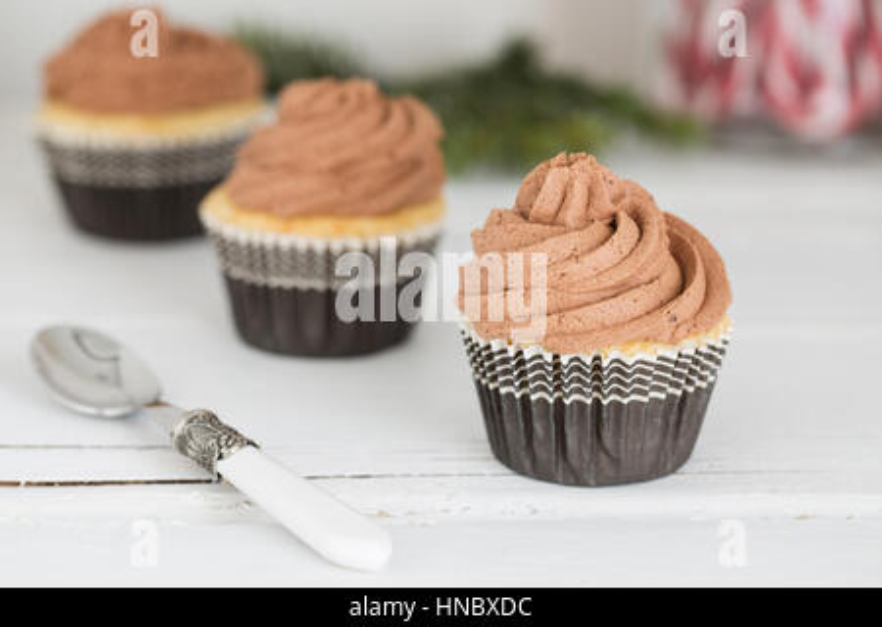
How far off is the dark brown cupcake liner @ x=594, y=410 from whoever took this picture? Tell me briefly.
Close to 50.2 cm.
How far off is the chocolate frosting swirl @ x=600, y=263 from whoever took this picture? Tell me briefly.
Close to 49.2 cm.
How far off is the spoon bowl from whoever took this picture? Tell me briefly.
Close to 56.0 cm.
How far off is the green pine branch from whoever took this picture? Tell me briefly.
Close to 79.1 cm.
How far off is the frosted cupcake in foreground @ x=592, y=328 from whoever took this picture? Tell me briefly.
Close to 49.0 cm.
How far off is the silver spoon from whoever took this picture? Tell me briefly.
Close to 50.6 cm.
